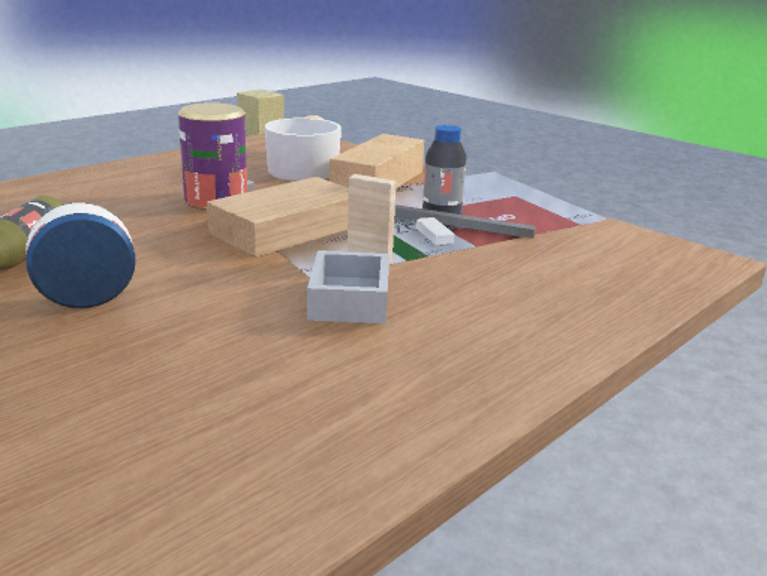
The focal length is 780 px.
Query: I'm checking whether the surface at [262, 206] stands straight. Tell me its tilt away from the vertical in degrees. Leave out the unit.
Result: 90
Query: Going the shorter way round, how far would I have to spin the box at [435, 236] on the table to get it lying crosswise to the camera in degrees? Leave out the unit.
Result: 69
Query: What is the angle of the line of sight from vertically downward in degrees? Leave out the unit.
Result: 65
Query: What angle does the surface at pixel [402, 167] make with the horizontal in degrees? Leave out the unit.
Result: 90
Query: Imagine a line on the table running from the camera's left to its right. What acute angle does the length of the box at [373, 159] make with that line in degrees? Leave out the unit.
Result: 65
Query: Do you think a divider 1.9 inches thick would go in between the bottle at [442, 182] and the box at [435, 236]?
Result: no
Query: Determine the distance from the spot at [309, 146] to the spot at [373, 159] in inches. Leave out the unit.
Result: 3.8
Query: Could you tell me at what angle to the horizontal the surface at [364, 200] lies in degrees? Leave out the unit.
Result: 90
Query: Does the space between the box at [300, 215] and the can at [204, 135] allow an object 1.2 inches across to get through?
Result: yes
